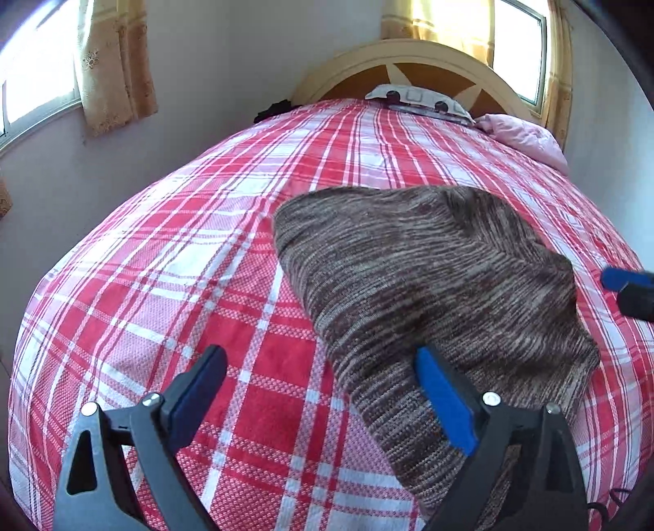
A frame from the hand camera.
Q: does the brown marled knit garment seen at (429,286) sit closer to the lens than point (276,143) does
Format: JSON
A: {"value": true}
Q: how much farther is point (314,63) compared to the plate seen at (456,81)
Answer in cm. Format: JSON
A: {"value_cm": null}
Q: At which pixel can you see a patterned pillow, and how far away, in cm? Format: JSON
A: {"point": [416, 100], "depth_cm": 100.2}
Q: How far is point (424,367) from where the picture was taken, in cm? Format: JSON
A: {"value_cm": 9.6}
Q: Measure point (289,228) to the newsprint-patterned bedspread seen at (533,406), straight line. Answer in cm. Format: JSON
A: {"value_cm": null}
